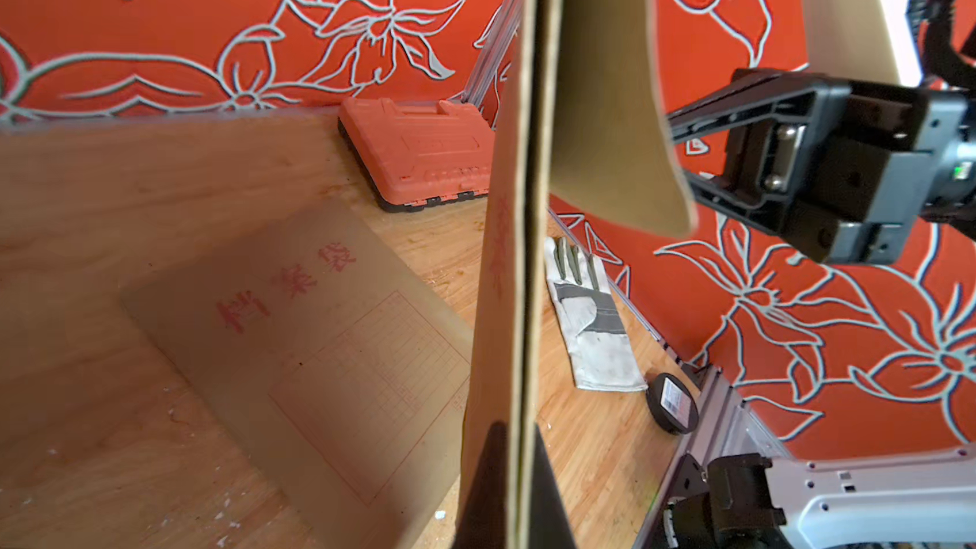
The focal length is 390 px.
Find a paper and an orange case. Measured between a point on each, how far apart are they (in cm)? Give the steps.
Paper: pixel (324, 353), depth ≈ 40.2 cm
Orange case: pixel (420, 147), depth ≈ 60.5 cm
Difference in the image plane ≈ 24.2 cm
Depth difference = 60.5 − 40.2 = 20.3 cm
Distance = √(difference in the image plane² + depth difference²) = √(24.2² + 20.3²) = 31.6 cm
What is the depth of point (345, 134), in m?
0.603
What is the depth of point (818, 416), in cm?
63.3
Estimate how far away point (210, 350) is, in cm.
35.5
